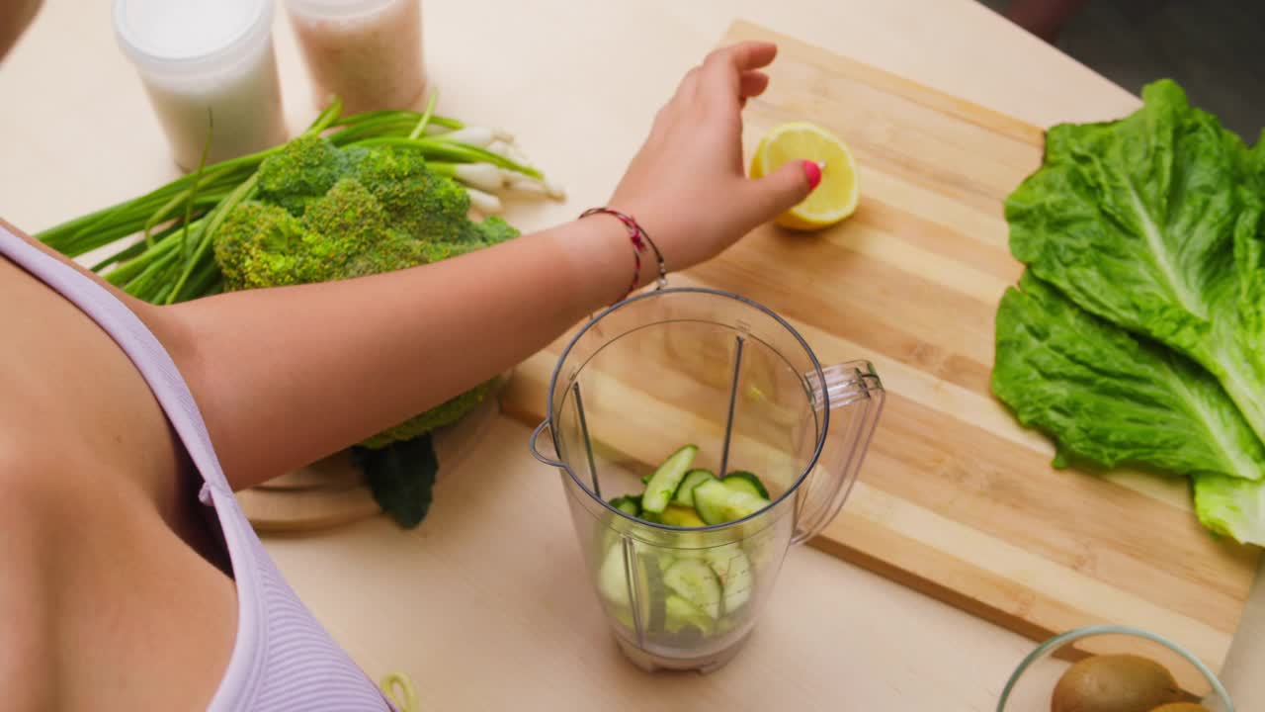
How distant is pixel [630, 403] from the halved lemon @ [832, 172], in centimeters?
19.2
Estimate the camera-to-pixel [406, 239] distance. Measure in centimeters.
78.4
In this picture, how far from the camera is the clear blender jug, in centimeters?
78.1
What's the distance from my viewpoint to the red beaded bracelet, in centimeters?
79.6
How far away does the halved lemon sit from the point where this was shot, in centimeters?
87.2
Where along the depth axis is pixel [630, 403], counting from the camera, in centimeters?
79.7
